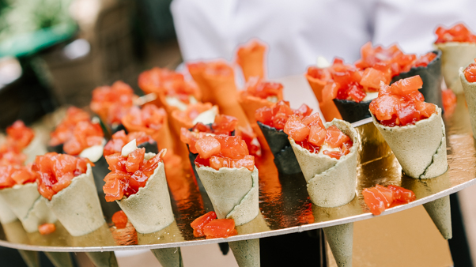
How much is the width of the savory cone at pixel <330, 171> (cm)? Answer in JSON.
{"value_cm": 2.5}

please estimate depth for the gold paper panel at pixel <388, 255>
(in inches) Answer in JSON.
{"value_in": 10.8}

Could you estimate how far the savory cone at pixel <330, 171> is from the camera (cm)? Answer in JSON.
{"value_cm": 22.7}

